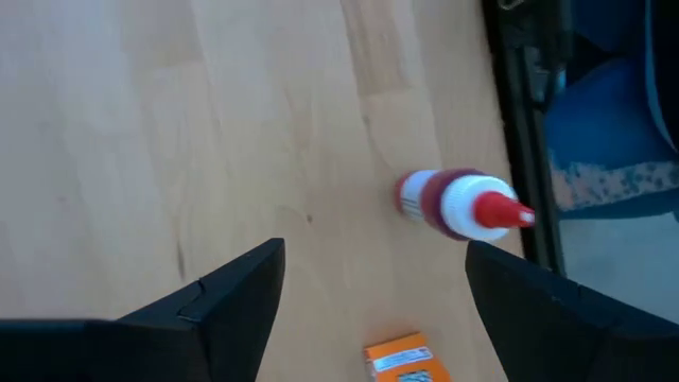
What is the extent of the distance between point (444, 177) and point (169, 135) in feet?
0.561

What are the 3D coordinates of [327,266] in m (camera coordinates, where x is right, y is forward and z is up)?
(-0.010, 0.233, -0.049)

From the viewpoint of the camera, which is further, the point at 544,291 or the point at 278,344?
the point at 278,344

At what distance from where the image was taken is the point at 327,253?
23.3 cm

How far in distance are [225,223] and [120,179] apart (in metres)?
0.071

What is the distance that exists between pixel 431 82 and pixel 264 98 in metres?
0.112

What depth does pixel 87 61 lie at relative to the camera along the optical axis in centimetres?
21.1

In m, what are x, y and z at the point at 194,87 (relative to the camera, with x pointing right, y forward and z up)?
(-0.095, 0.218, 0.068)

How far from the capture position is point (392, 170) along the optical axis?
234 millimetres

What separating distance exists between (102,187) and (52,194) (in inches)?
1.19

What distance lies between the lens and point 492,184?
14.1 centimetres

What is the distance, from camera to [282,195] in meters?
0.228

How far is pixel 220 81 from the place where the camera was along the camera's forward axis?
220mm

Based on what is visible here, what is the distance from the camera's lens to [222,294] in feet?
0.225

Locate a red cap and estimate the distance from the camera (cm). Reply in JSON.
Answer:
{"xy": [497, 210], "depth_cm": 12.9}

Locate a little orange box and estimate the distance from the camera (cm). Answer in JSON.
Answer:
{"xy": [400, 359], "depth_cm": 21.2}

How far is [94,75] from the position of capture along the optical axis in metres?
0.212

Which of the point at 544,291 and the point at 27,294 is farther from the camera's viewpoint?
the point at 27,294

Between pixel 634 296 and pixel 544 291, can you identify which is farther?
pixel 634 296
